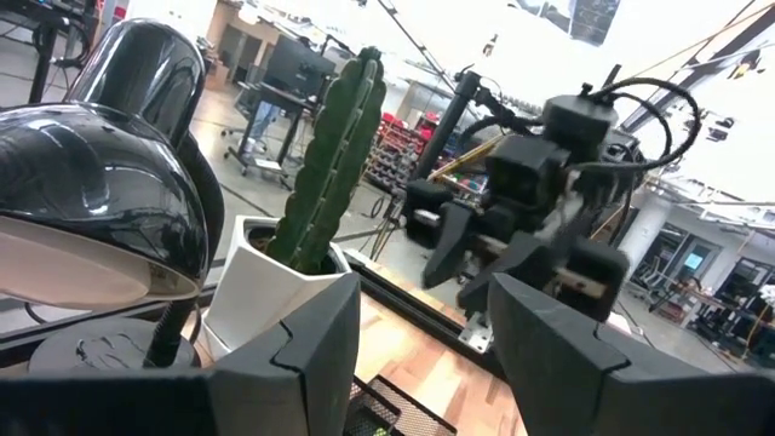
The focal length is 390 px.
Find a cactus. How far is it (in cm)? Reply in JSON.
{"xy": [348, 119], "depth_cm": 38.7}
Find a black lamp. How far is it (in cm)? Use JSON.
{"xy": [114, 187], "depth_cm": 17.3}
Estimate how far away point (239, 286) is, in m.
0.392
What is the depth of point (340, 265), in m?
0.452
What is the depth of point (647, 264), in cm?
421.0
